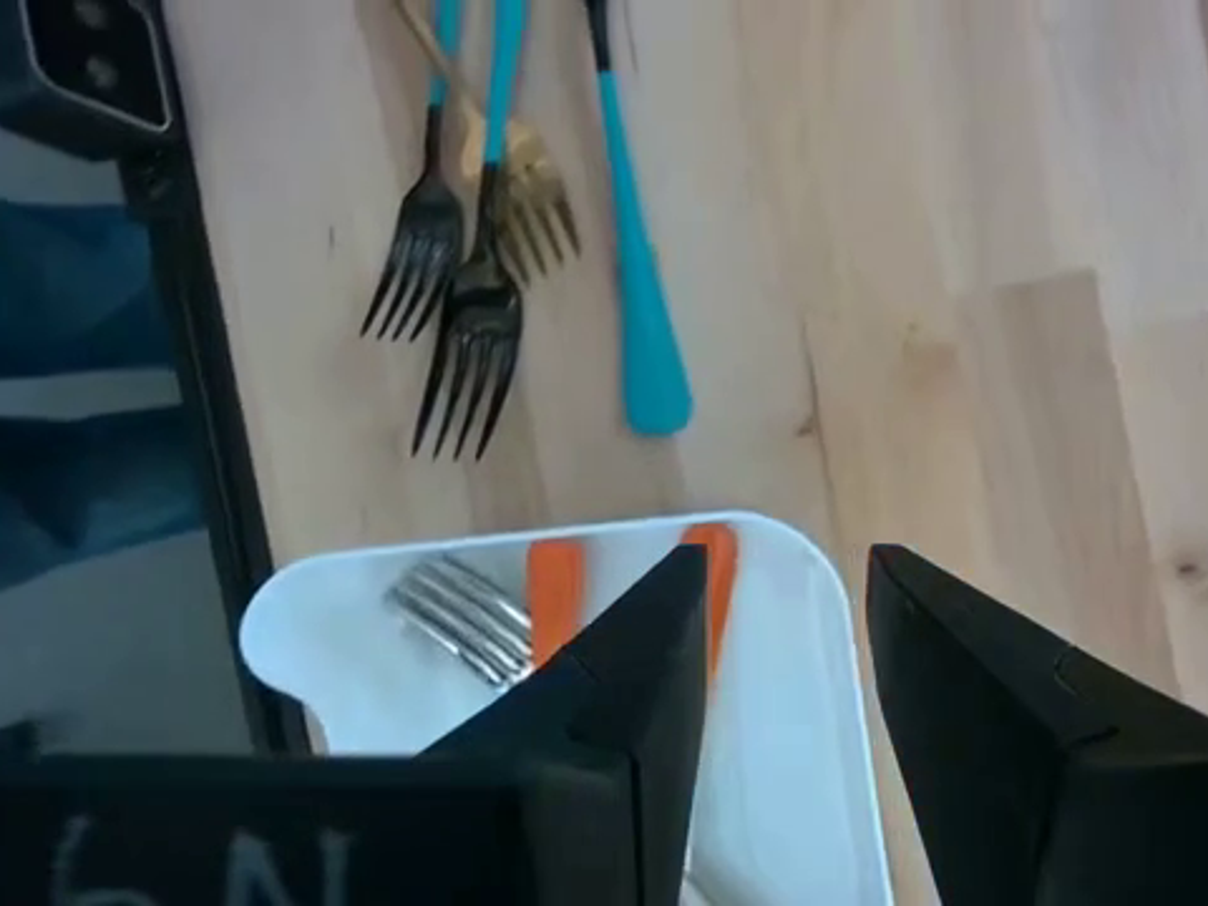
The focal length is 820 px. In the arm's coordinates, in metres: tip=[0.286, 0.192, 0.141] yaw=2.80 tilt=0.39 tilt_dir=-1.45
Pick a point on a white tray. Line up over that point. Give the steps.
White tray: at (268, 632)
Spot straight below the gripper: (849, 503)
Gap right in the picture ~ -0.129 m
Gap up in the picture ~ -0.026 m
Picture right, in the arm's axes = (cos(yaw), sin(yaw)) = (cos(2.80), sin(2.80)) = (-0.942, 0.335)
Picture up, in the arm's axes = (-sin(yaw), cos(yaw)) = (-0.335, -0.942)
Move = gap right * picture right + gap up * picture up = -0.129 * (-0.942, 0.335) + (-0.026) * (-0.335, -0.942) = (0.130, -0.019) m
Goal = tip + move = (0.286, 0.192) + (0.130, -0.019) = (0.416, 0.173) m
Length of the move = sqrt(0.130**2 + (-0.019)**2) = 0.131 m
Lined up already (within 0.02 m)? 0.131 >= 0.02, so no
